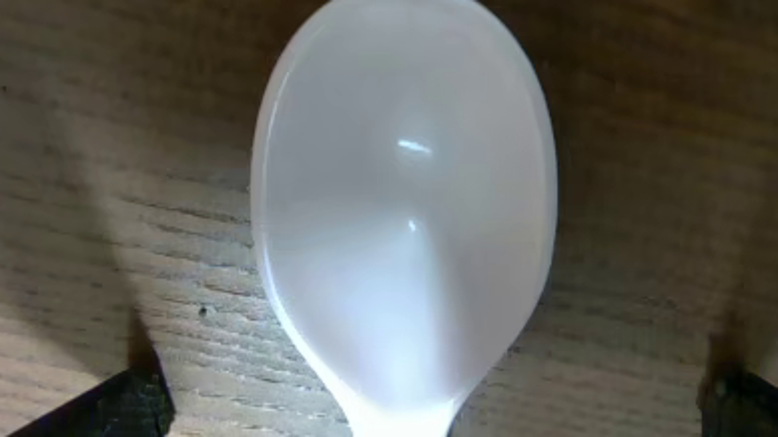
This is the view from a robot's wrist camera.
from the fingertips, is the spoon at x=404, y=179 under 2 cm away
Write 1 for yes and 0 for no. 0
